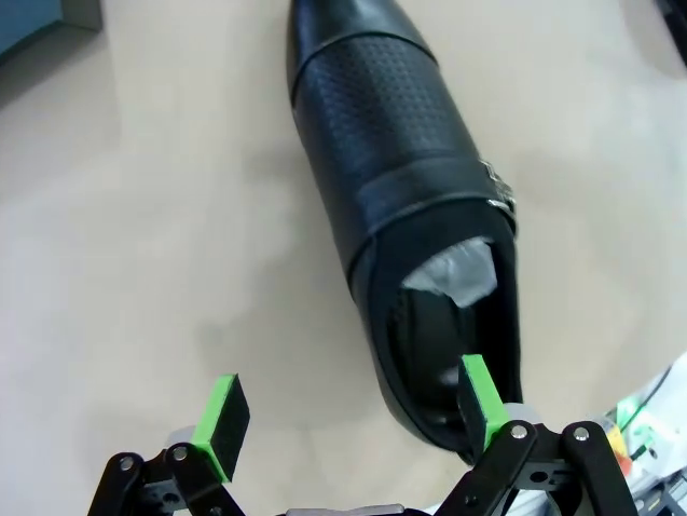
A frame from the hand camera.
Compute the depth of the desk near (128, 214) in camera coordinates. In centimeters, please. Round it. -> 21
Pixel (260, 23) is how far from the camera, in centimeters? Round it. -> 20
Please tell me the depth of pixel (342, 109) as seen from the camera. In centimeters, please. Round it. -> 17
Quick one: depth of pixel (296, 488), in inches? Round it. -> 10
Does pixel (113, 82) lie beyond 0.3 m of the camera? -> no
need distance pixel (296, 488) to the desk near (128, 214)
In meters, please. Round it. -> 0.22
